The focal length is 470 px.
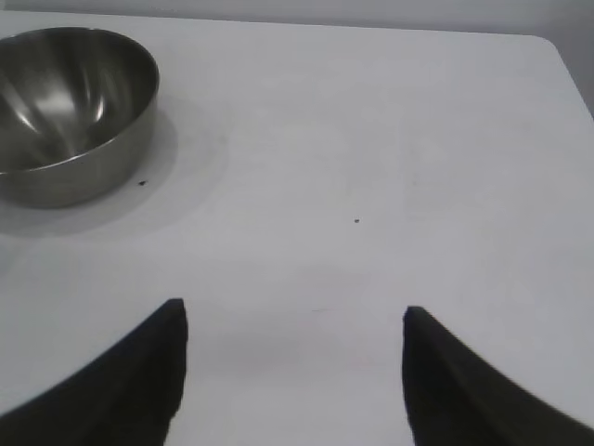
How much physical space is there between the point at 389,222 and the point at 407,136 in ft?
0.364

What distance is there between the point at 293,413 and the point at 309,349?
4.3 cm

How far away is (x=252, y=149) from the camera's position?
454mm

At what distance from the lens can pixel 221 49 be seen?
0.561 m

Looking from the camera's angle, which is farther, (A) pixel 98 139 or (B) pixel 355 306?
(A) pixel 98 139

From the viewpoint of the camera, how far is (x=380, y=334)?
0.340 meters

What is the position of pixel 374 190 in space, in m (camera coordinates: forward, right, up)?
(0.422, 0.066, 0.020)

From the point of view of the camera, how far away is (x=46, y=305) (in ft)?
1.156

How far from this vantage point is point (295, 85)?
0.516 m

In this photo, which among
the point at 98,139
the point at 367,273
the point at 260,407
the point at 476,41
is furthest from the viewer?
the point at 476,41

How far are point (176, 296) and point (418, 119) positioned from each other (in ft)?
0.955

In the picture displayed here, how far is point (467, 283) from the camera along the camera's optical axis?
1.200 ft

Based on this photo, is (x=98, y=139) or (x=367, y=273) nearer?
(x=367, y=273)

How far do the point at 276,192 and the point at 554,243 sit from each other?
0.233 metres

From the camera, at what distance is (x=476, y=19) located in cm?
59.0

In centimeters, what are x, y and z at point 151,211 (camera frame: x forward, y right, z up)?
(40.7, -12.6, 0.1)

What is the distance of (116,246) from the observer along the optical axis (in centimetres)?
38.5

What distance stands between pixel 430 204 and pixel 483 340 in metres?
0.123

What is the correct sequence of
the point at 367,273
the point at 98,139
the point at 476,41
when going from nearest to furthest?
the point at 367,273 < the point at 98,139 < the point at 476,41

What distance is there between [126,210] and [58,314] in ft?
0.329

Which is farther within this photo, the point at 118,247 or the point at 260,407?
the point at 118,247

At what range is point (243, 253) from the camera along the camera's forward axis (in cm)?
37.9

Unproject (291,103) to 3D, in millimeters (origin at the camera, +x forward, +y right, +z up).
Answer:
(497, -9, 114)
